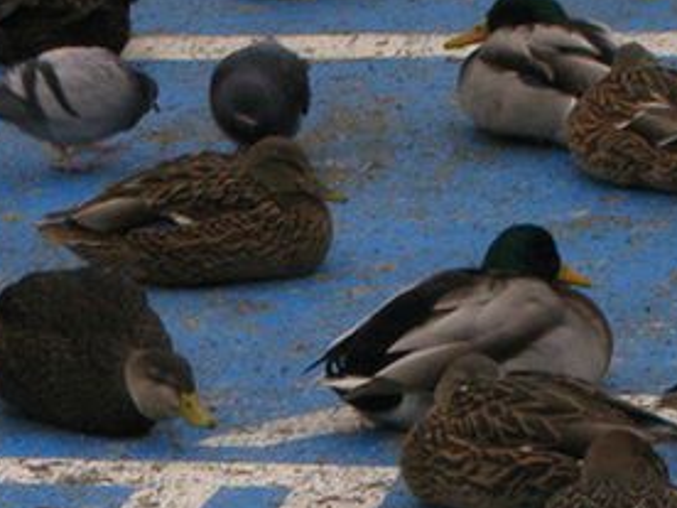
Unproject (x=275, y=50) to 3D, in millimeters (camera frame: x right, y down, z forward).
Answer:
(-206, -669, 11128)

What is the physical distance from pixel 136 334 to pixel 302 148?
2.23 metres

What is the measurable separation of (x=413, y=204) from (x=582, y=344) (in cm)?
198

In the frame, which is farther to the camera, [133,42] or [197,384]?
[133,42]

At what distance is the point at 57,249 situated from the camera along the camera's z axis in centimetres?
1036

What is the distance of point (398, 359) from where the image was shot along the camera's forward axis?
8.60 metres

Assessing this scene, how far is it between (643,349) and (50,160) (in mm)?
2716

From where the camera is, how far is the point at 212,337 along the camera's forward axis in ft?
31.7

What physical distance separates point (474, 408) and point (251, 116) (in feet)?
9.46

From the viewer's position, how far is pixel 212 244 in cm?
998

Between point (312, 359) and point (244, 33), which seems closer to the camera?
point (312, 359)

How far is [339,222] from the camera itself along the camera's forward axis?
1057cm

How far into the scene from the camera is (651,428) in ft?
27.2

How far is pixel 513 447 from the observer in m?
8.06

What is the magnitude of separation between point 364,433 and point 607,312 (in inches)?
43.8

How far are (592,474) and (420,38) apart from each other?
506cm

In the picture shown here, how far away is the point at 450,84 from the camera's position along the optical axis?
467 inches

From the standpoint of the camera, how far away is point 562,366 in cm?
872

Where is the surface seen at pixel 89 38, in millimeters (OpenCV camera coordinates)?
(-893, -774, 12153)

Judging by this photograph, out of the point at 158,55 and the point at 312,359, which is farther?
the point at 158,55

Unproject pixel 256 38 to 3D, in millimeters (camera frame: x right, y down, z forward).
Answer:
(-304, -799, 12534)
